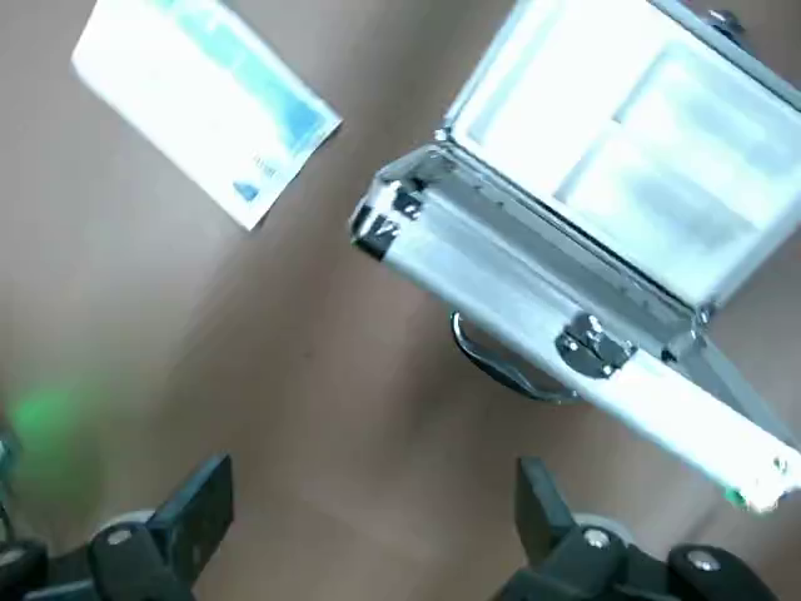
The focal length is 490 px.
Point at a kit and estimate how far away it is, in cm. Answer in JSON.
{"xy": [563, 313], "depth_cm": 21.9}
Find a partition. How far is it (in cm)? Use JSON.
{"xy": [601, 155], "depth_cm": 37.8}
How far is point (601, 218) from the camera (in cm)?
39.1
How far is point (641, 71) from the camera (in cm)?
35.9
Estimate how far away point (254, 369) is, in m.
0.55
